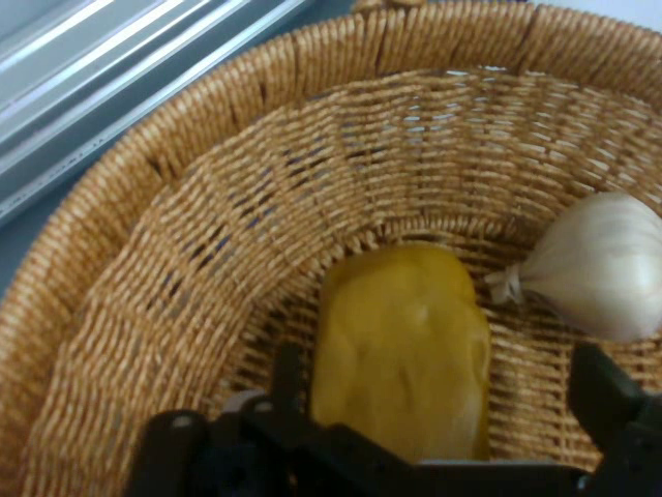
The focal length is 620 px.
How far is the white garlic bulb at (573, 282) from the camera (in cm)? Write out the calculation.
Actual span ≈ 4.1 cm
Edge pixels: (573, 204), (573, 326)
Span in pixels = 326 − 204 = 122 px
Distance from the camera = focal length × actual span / span in pixels = 620 × 4.1 / 122 = 20.8 cm
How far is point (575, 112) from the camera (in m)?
0.22
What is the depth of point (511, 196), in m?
0.24
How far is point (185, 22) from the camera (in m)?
0.36
